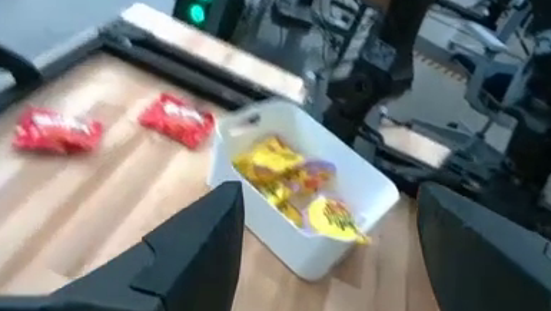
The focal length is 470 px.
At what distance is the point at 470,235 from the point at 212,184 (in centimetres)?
47.2

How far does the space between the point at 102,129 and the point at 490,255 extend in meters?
0.544

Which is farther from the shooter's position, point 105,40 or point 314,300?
point 105,40

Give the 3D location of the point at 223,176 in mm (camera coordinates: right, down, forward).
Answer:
(-57, 23, 520)

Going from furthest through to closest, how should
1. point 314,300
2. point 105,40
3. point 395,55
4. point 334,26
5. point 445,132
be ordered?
point 334,26 → point 445,132 → point 105,40 → point 395,55 → point 314,300

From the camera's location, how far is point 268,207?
0.485 metres

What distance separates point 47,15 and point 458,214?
261.9 cm

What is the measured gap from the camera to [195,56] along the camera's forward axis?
730 mm

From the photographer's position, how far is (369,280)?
532 millimetres

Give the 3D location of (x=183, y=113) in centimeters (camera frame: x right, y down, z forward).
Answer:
(-12.2, -5.6, 62.5)

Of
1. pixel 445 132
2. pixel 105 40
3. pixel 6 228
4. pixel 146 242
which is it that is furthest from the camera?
pixel 445 132

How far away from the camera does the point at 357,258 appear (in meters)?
0.550

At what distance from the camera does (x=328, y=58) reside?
276.4 cm

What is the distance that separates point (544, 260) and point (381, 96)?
55.0 centimetres

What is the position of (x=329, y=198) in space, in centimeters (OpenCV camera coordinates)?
(6.1, 4.7, 52.3)

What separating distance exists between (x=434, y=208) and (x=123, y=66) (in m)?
0.645

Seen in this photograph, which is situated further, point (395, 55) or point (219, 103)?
point (219, 103)

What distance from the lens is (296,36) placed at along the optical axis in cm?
276.2

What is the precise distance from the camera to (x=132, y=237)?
469 mm

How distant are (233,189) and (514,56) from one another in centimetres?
224.0

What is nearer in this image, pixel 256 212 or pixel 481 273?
pixel 481 273

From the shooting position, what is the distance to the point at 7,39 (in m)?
2.074

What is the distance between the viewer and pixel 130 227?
0.477 metres
